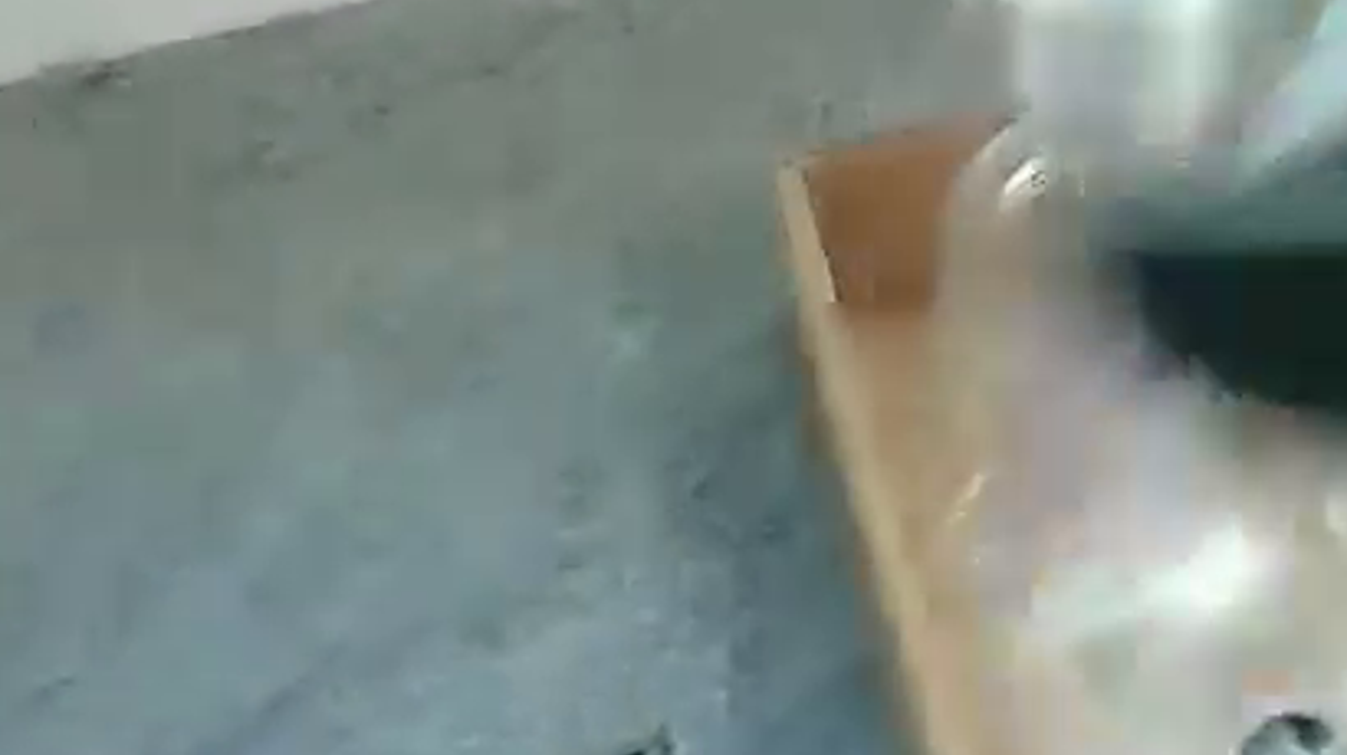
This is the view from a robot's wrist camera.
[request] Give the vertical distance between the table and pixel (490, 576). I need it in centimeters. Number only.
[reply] 0.0
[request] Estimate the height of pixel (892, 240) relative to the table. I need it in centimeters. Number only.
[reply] 1.7
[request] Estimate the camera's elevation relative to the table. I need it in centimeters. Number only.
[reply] 23.4
